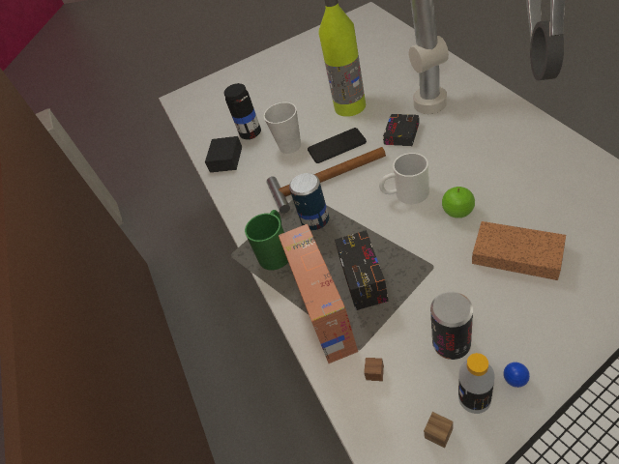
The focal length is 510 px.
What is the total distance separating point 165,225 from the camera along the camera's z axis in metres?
2.223

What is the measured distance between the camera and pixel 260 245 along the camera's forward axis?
103.5cm

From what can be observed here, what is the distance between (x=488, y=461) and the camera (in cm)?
77.5

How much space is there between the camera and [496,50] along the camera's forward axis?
8.338 ft

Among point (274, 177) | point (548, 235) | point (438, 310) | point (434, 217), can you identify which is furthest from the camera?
point (274, 177)

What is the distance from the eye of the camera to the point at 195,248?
82.50 inches

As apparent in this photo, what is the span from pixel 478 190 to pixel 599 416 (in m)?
0.515

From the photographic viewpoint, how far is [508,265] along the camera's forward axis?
3.169ft

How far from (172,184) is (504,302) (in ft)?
5.919

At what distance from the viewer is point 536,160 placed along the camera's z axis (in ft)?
3.756

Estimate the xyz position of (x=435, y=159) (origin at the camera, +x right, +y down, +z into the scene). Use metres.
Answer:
(0.301, -0.174, 1.215)

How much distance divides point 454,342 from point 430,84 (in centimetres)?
70.4

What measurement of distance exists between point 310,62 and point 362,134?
0.427 meters

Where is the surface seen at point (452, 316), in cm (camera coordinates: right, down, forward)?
(22.6, 13.4, 80.7)

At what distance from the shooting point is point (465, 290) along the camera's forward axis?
971 mm

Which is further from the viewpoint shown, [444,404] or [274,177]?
[274,177]

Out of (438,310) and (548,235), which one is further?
(548,235)

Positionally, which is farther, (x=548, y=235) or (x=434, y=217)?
(x=434, y=217)

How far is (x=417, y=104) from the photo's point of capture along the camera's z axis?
132.0cm

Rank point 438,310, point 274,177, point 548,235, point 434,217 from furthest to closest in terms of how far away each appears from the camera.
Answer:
point 274,177 → point 434,217 → point 548,235 → point 438,310

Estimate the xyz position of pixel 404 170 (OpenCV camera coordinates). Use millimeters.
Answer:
(216, -139, 1155)

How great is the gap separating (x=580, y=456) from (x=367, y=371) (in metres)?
0.336

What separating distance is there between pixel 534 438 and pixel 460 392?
121 millimetres
